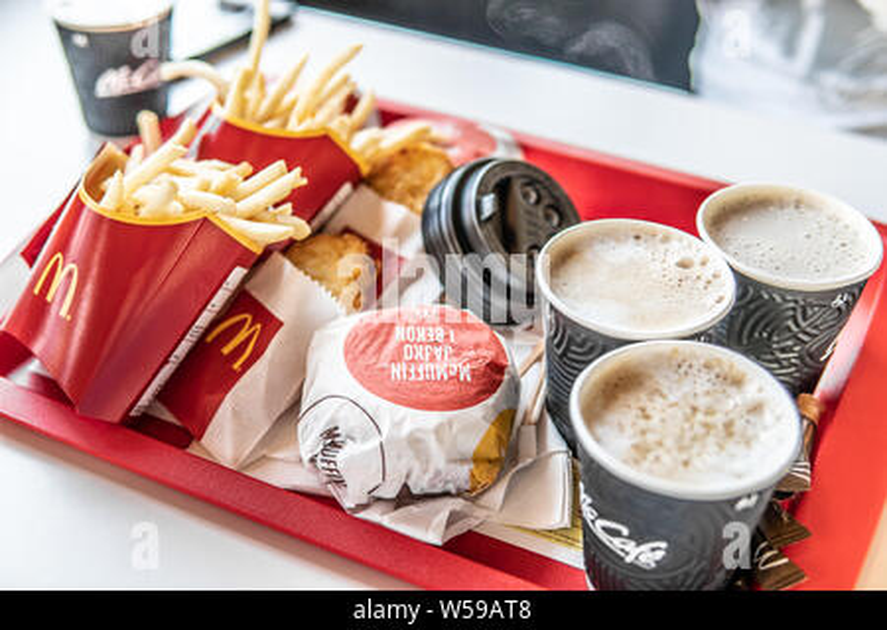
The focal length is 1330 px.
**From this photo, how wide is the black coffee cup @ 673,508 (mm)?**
Roughly 74 millimetres.

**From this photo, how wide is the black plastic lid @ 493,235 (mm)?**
Roughly 81 millimetres.

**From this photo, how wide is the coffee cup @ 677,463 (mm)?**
Roughly 78 millimetres.

